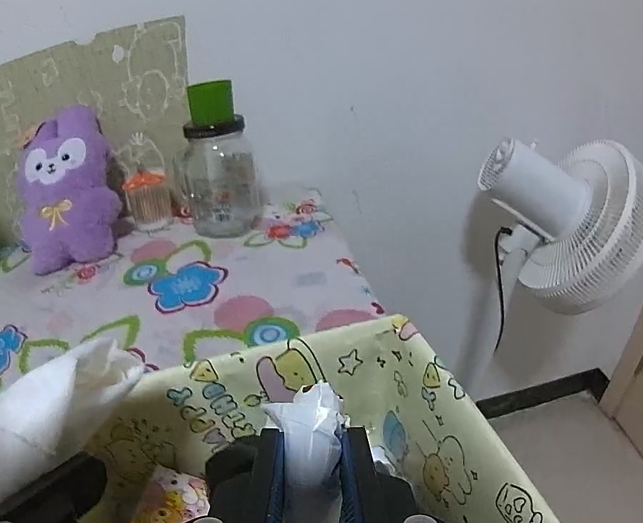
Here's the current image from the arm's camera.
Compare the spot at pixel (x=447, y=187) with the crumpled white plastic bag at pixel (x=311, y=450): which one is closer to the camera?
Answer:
The crumpled white plastic bag at pixel (x=311, y=450)
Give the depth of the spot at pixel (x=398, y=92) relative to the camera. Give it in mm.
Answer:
637 millimeters
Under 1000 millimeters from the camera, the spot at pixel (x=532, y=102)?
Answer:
Yes
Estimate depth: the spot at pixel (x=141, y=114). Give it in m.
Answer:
0.573 meters
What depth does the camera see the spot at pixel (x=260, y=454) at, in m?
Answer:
0.099 meters
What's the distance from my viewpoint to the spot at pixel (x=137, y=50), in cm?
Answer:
52.7 centimeters
